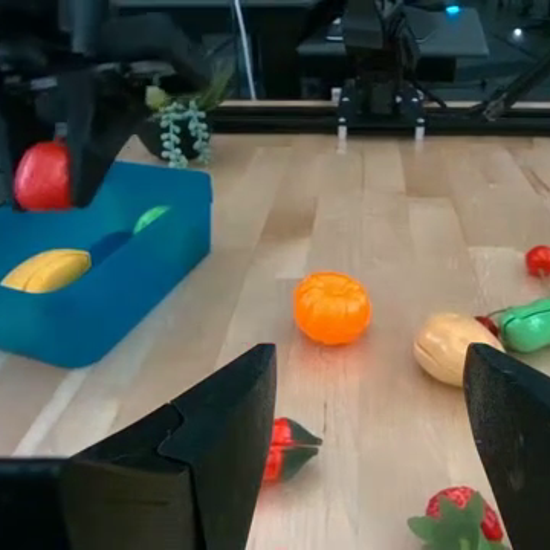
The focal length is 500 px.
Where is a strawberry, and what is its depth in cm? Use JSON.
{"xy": [457, 526], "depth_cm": 20.5}
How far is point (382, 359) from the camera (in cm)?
32.4
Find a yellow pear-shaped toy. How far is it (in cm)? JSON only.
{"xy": [451, 330], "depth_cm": 29.3}
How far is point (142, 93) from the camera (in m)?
0.311
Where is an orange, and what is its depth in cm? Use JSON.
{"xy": [332, 304], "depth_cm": 31.5}
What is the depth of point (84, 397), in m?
0.299
